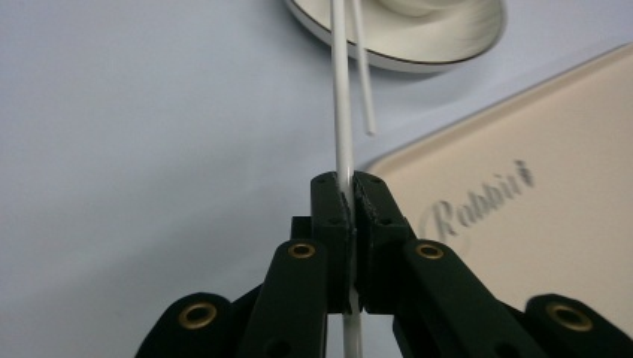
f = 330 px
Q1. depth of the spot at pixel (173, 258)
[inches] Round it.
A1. Approximately 6 inches.

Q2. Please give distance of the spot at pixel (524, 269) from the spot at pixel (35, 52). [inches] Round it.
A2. Close to 13 inches.

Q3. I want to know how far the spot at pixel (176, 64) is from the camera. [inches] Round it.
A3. Its depth is about 8 inches.

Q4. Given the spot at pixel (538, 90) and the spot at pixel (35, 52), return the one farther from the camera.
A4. My answer is the spot at pixel (538, 90).

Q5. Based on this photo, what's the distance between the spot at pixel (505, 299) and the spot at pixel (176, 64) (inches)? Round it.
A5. My estimate is 10 inches.

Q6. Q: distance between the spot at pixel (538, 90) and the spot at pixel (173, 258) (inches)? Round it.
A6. I get 11 inches.

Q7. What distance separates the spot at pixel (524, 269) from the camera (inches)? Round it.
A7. It's about 7 inches away.

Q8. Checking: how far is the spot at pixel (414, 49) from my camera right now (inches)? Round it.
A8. It's about 10 inches away.

